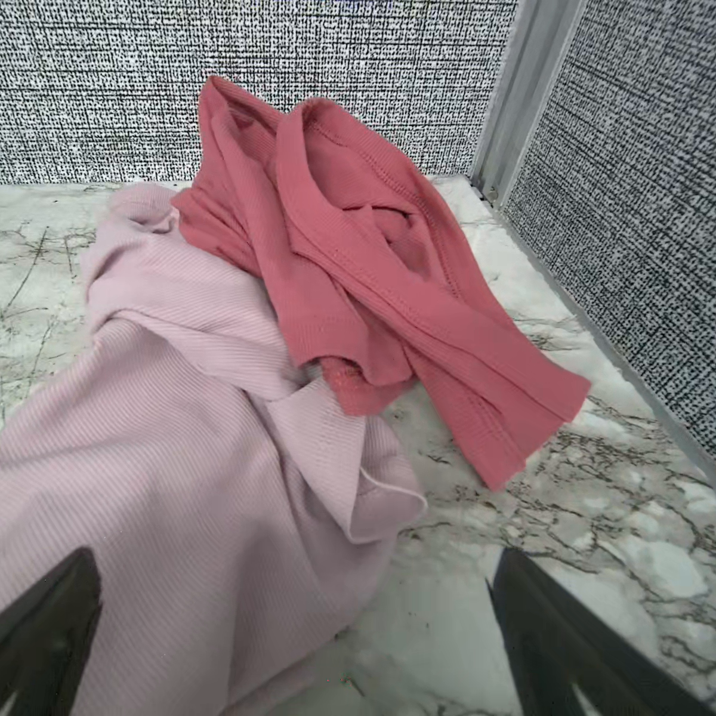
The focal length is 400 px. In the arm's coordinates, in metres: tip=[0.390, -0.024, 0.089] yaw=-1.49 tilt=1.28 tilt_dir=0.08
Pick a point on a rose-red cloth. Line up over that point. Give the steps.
Rose-red cloth: at (363, 279)
Spot straight below the gripper: (292, 638)
Offset right in the image ≈ 0.029 m
Offset up in the image ≈ 0.109 m
Image right, in the arm's axes = (cos(yaw), sin(yaw)) = (cos(-1.49), sin(-1.49)) = (0.081, -0.997)
Image up, in the arm's axes = (-sin(yaw), cos(yaw)) = (0.997, 0.081)
Move = offset right · image right + offset up · image up = 0.029 · (0.081, -0.997) + 0.109 · (0.997, 0.081) = (0.111, -0.020) m
Goal = tip + move = (0.390, -0.024) + (0.111, -0.020) = (0.501, -0.044) m
Length of the move = √(0.111² + (-0.020)²) = 0.113 m
Lined up already (within 0.02 m)? 0.113 ≥ 0.02, so no
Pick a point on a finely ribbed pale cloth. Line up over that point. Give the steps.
Finely ribbed pale cloth: at (147, 464)
Spot straight below the gripper: (292, 638)
Offset right in the image ≈ -0.054 m
Offset up in the image ≈ 0.043 m
Image right, in the arm's axes = (cos(yaw), sin(yaw)) = (cos(-1.49), sin(-1.49)) = (0.081, -0.997)
Image up, in the arm's axes = (-sin(yaw), cos(yaw)) = (0.997, 0.081)
Move = offset right · image right + offset up · image up = -0.054 · (0.081, -0.997) + 0.043 · (0.997, 0.081) = (0.038, 0.057) m
Goal = tip + move = (0.390, -0.024) + (0.038, 0.057) = (0.428, 0.033) m
Length of the move = √(0.038² + 0.057²) = 0.069 m
Lined up already (within 0.02 m)? 0.069 ≥ 0.02, so no
